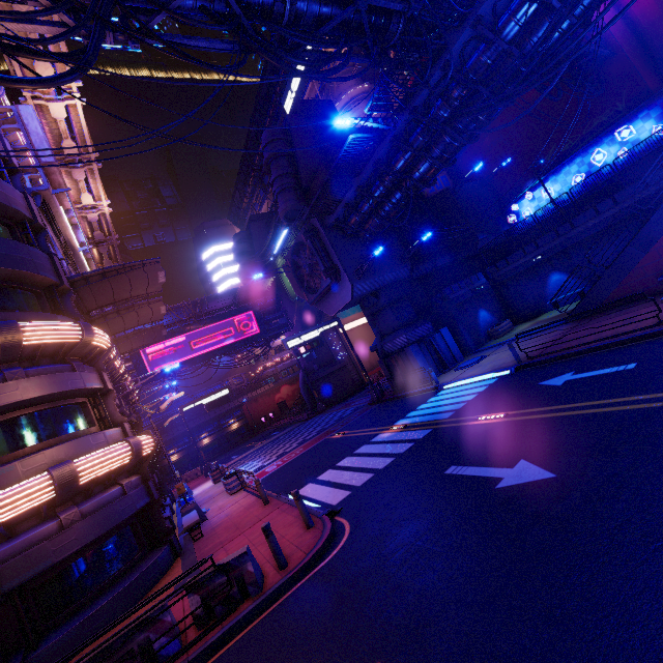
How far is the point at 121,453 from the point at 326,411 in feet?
88.6

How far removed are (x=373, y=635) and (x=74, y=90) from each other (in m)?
26.7

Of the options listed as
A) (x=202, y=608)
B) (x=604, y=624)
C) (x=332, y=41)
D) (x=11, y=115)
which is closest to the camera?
(x=604, y=624)

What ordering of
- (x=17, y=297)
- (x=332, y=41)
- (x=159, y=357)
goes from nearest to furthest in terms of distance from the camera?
(x=332, y=41) < (x=17, y=297) < (x=159, y=357)

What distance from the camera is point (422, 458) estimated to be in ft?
34.8

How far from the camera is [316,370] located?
136 ft

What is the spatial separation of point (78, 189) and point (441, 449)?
30.2 meters

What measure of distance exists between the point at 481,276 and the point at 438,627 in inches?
1077

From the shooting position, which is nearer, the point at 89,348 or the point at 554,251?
the point at 89,348

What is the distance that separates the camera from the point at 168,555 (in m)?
11.9

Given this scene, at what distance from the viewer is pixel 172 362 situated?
112 ft

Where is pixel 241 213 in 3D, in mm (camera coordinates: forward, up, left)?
(76625, 27178, 20713)

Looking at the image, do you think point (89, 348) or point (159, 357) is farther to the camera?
point (159, 357)

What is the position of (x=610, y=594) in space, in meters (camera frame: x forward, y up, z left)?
(3.88, -3.07, -3.27)

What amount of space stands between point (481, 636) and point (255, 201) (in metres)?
78.2

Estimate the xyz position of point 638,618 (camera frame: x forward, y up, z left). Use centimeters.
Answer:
(350, -304, -325)

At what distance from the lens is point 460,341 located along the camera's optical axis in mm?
25062

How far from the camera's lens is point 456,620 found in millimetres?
4531

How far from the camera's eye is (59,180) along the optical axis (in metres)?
16.4

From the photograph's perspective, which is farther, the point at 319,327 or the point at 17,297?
the point at 319,327

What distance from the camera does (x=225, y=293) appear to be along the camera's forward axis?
34.4 meters

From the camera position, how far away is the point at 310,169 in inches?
1149

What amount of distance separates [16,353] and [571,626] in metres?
14.4
